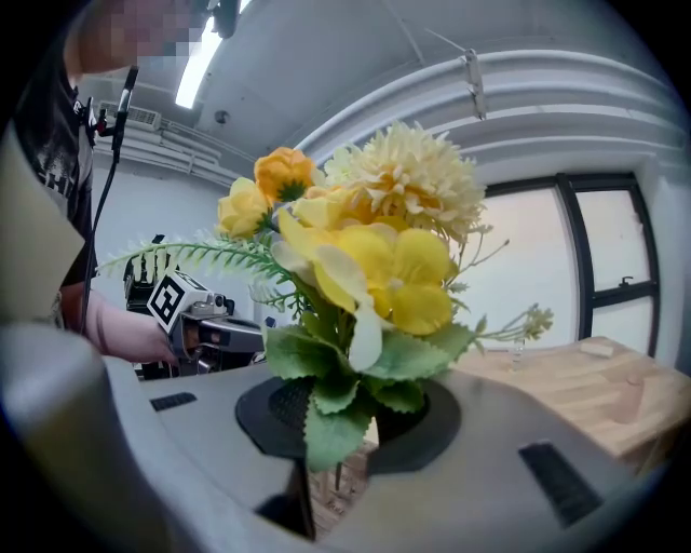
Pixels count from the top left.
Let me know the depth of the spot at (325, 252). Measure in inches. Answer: 2.4
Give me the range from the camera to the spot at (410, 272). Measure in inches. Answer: 2.6
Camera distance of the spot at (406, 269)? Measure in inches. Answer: 2.6
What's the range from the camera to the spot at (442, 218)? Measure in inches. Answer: 3.0
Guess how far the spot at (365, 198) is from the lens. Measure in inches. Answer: 2.9
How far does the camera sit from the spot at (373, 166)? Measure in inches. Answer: 2.9
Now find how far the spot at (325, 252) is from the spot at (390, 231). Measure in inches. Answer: 1.2
